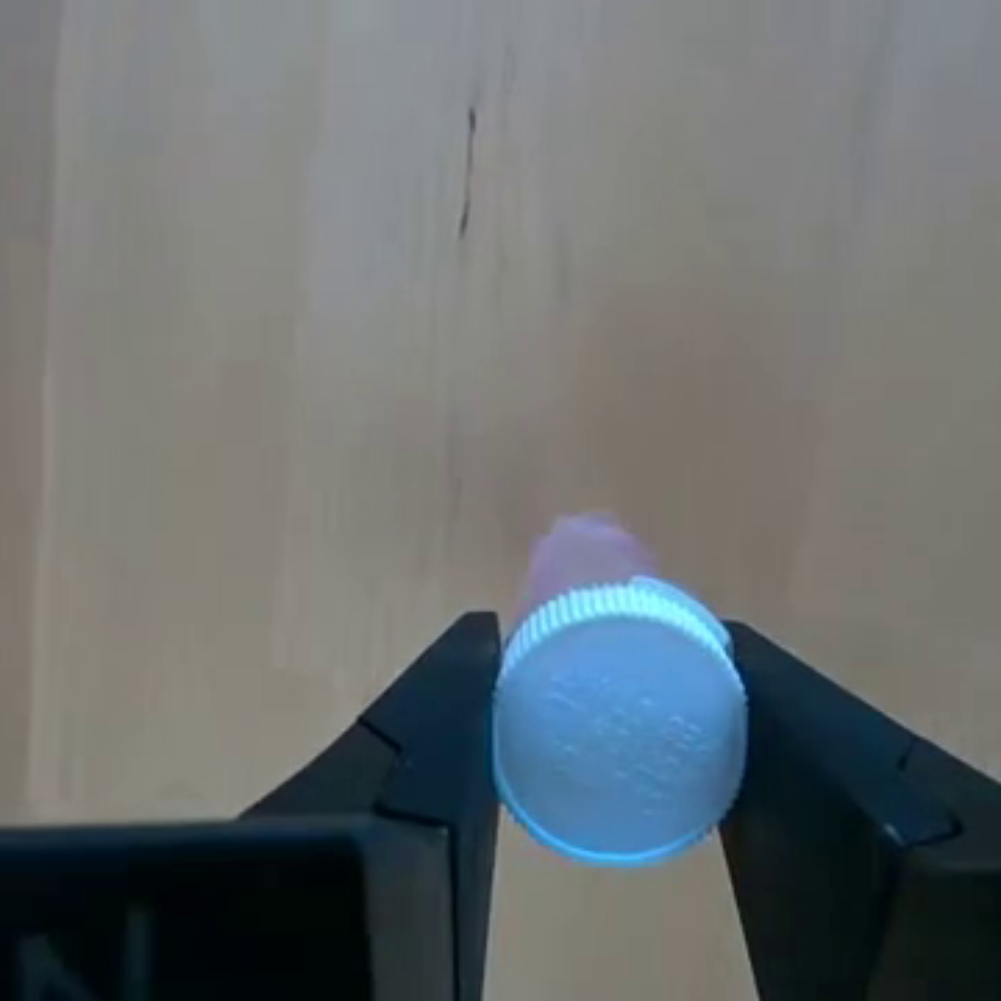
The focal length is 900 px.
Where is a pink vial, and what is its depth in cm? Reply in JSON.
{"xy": [607, 707], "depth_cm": 8.3}
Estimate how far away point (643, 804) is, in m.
0.082
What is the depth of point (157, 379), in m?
0.162
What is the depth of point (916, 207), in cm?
14.7
